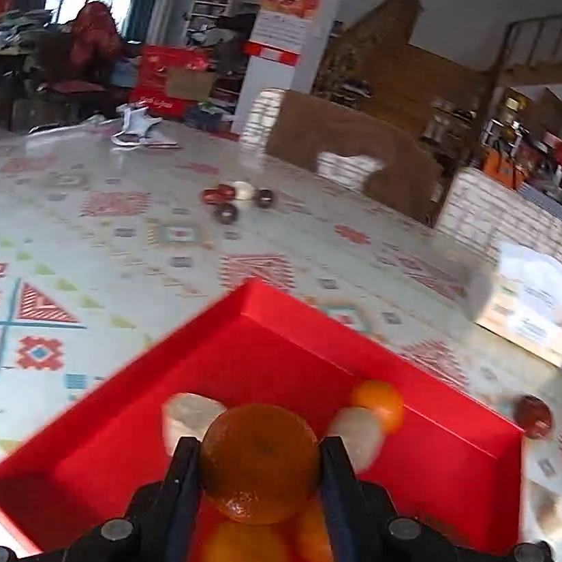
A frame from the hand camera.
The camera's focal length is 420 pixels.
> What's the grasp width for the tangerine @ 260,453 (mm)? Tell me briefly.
A grasp on the tangerine @ 260,453 requires a jaw opening of about 32mm.
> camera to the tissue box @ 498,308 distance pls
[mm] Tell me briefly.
The distance between the lens and the tissue box @ 498,308 is 417mm.
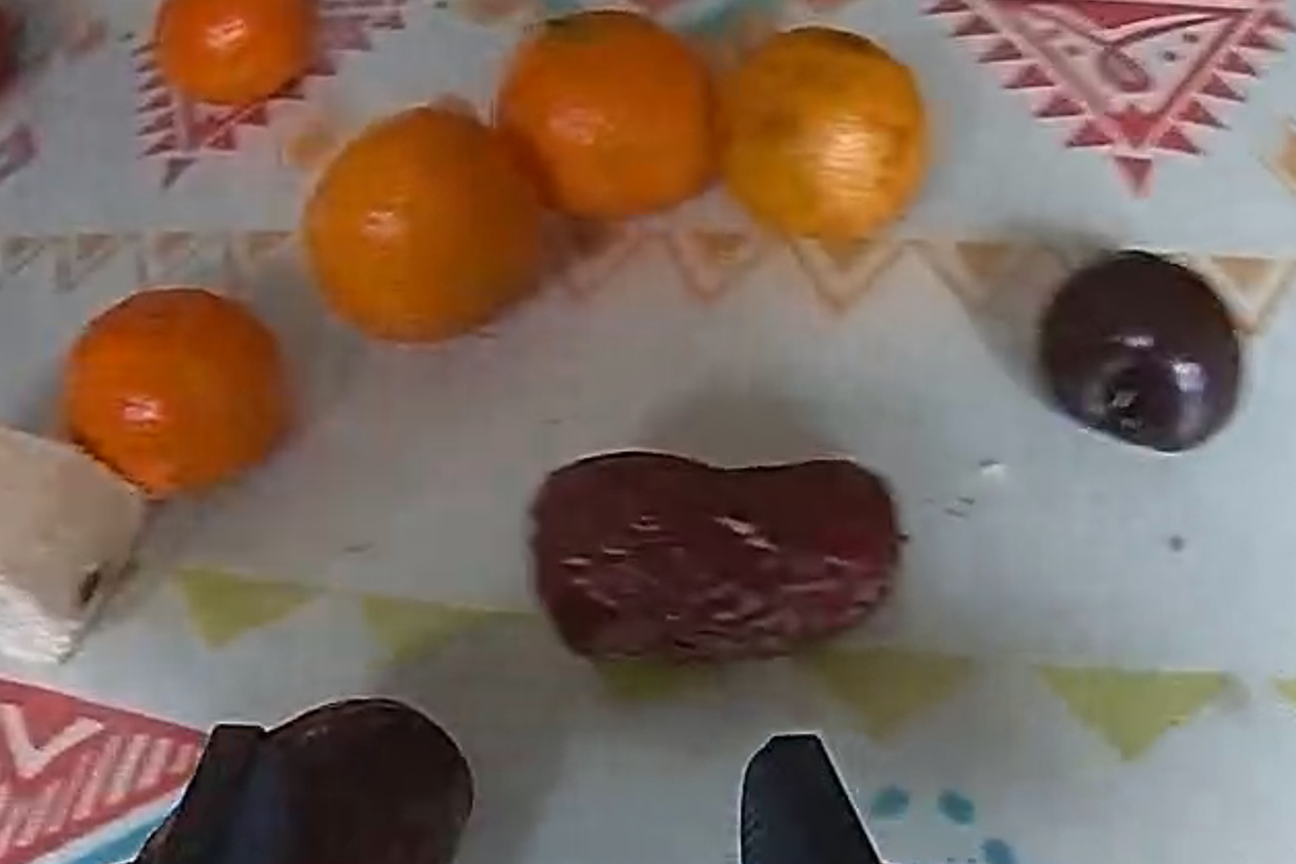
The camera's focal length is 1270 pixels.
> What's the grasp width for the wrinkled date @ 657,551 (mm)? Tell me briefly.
A grasp on the wrinkled date @ 657,551 requires a jaw opening of about 22mm.
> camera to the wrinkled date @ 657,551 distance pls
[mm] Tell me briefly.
The distance between the lens and the wrinkled date @ 657,551 is 142mm.
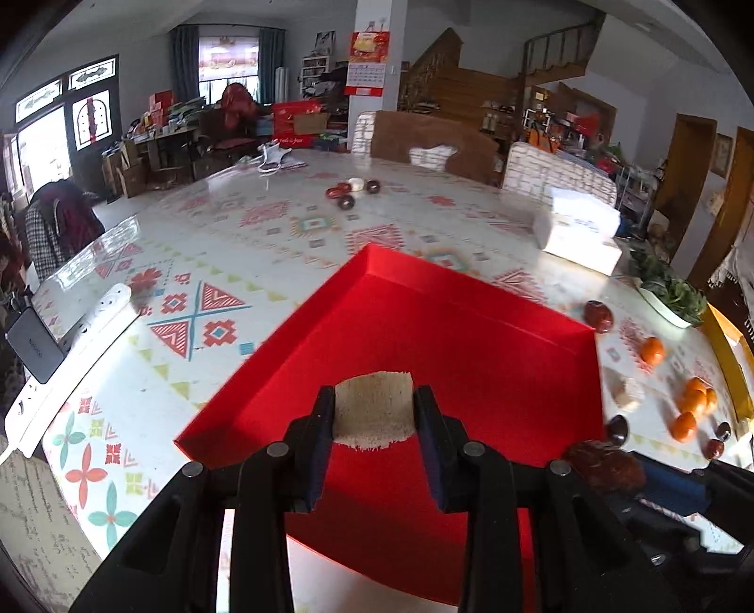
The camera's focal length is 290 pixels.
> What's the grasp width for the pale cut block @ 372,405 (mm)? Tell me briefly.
A grasp on the pale cut block @ 372,405 requires a jaw opening of about 29mm.
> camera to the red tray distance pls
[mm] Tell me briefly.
The distance between the lens and the red tray is 220mm.
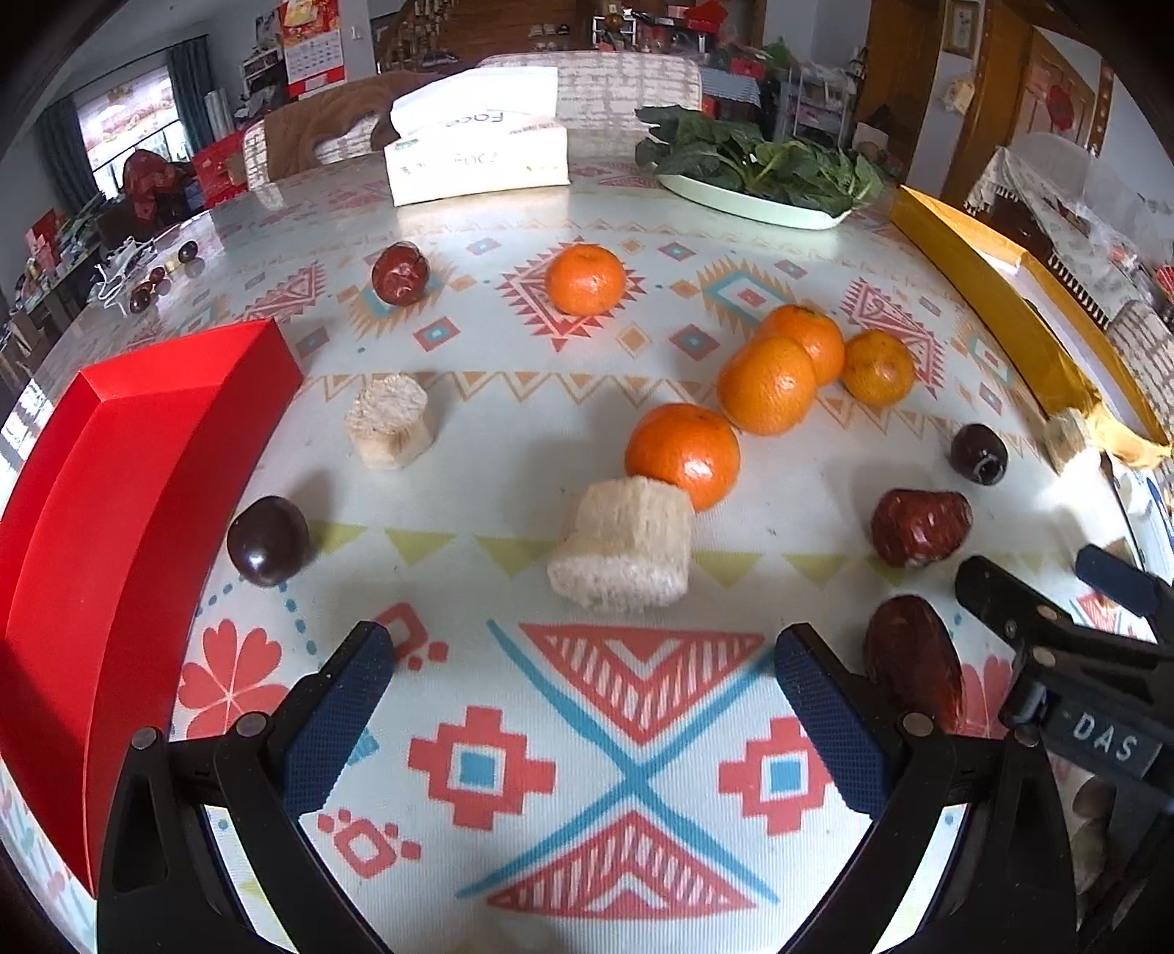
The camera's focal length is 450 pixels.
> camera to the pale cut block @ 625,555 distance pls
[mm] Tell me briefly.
The distance between the lens and the pale cut block @ 625,555 is 96mm.
